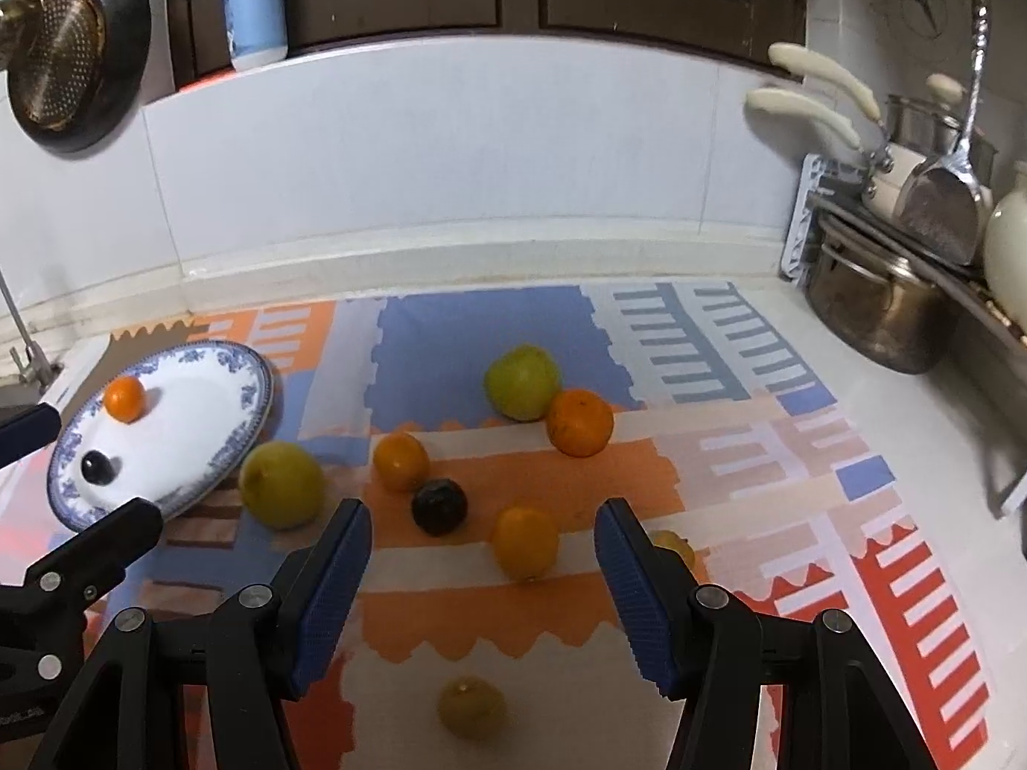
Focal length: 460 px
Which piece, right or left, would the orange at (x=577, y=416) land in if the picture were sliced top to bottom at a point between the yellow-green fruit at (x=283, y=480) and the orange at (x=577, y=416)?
right

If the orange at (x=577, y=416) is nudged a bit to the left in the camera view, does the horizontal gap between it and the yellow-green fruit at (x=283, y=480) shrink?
yes

